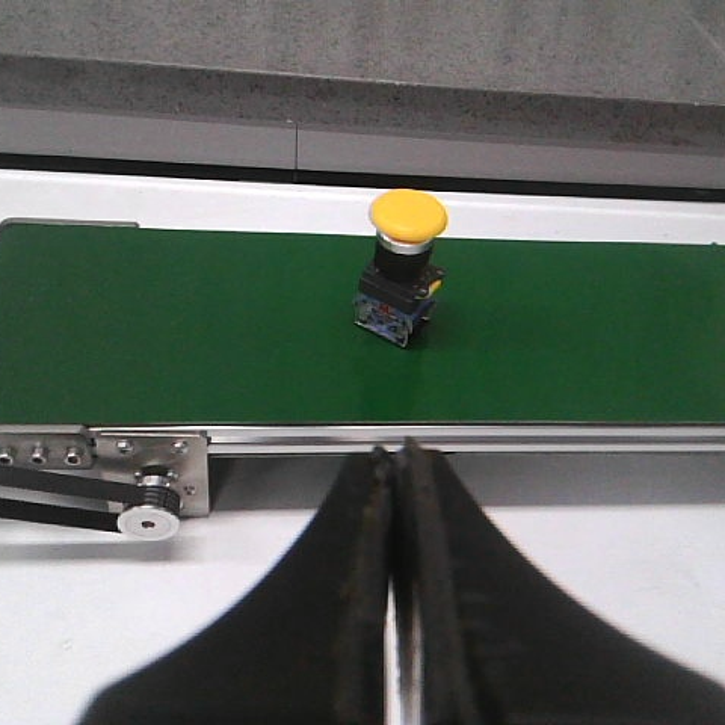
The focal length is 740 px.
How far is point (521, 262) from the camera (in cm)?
45.6
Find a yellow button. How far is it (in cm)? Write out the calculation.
Pixel: (407, 215)
Edges: (370, 208), (446, 224)
Size in pixels = √((446 − 370)² + (224 − 208)²) = 78 px
True size ≈ 3.6 cm
Distance = focal length × true size / size in pixels = 740 × 3.6 / 78 = 34.2 cm
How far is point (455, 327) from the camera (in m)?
0.41
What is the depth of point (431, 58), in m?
0.59
